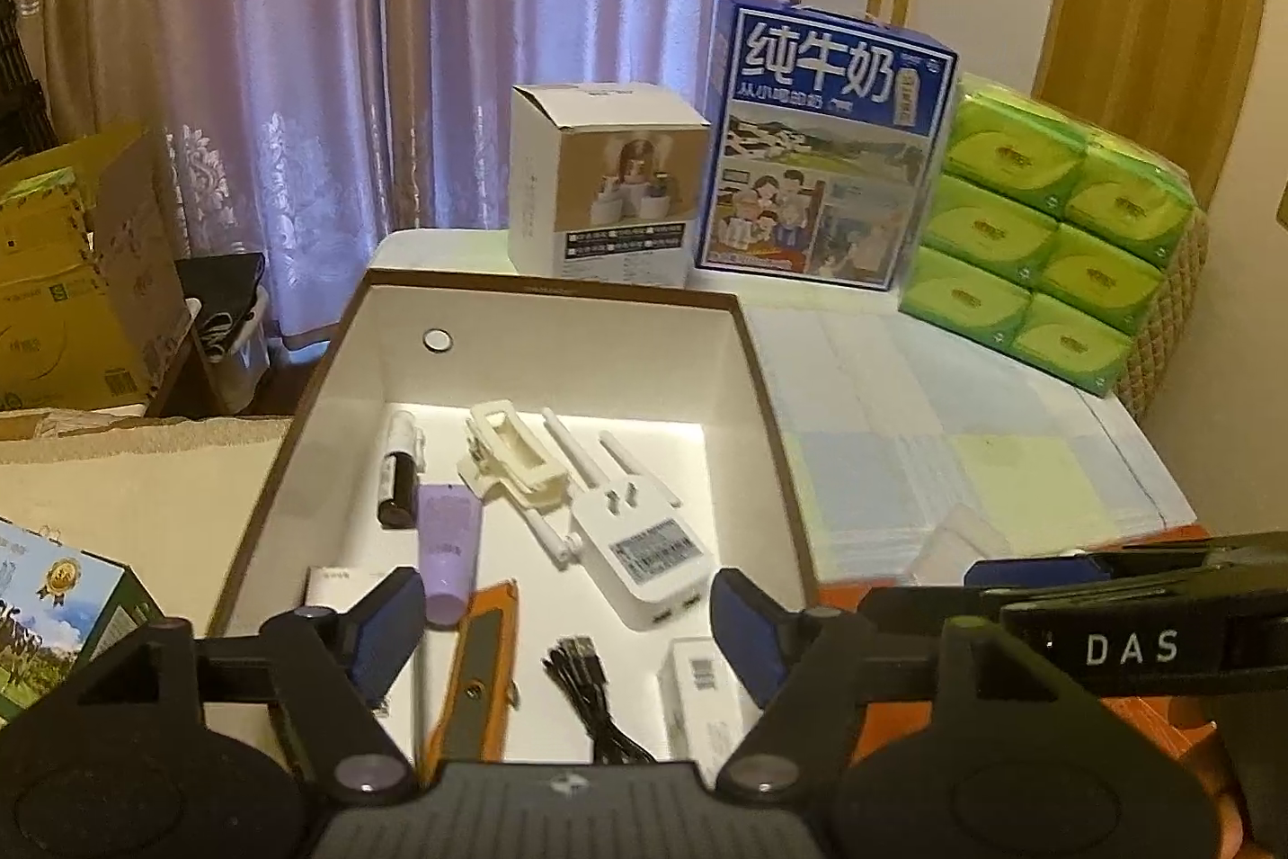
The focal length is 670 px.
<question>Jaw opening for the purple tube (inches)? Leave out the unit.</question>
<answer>1.3</answer>
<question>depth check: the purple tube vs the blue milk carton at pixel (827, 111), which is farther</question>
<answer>blue milk carton</answer>
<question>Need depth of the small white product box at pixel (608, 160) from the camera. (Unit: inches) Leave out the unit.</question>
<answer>19.5</answer>
